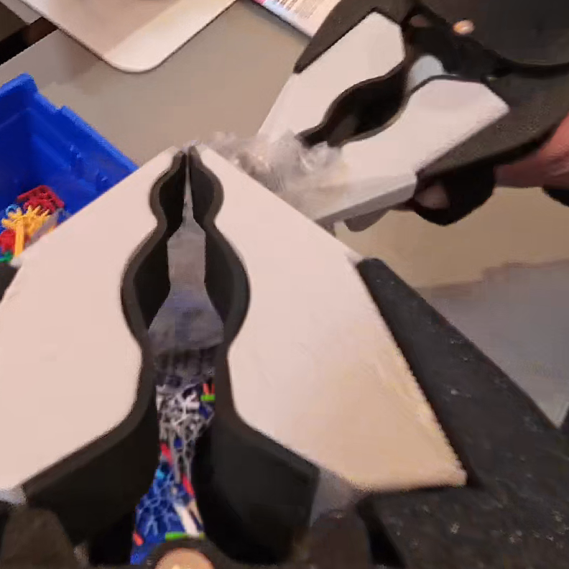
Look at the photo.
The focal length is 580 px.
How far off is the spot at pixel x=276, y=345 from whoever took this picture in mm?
83
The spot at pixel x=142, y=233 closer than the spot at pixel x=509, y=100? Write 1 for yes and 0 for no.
1
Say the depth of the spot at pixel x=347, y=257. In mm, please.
100
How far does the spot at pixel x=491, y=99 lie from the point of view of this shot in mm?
204
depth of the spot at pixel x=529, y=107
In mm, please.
203
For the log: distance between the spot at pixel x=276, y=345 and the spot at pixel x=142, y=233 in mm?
33
